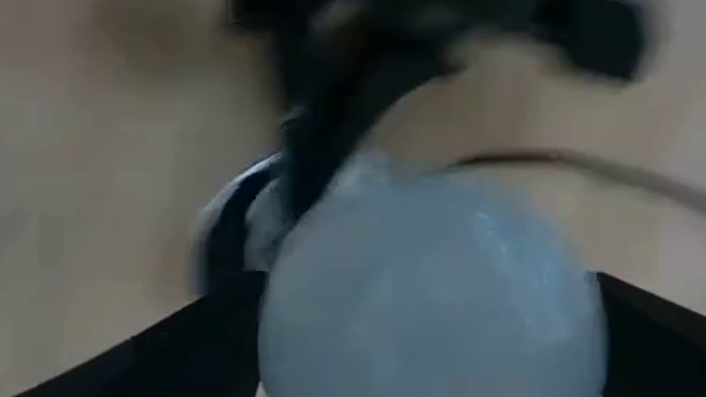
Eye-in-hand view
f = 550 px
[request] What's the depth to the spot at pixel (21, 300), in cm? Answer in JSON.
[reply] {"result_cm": 20.6}
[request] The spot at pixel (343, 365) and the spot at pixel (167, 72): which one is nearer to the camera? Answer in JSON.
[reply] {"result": "spot at pixel (343, 365)"}
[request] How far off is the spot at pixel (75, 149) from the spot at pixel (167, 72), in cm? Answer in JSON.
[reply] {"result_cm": 4.4}
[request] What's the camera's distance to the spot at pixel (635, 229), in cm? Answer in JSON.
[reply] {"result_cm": 25.4}
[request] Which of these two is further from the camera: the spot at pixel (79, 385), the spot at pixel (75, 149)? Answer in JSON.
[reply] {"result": "spot at pixel (75, 149)"}
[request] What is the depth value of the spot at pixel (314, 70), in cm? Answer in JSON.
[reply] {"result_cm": 16.8}
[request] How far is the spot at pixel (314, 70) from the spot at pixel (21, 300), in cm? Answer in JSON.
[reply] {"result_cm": 13.9}
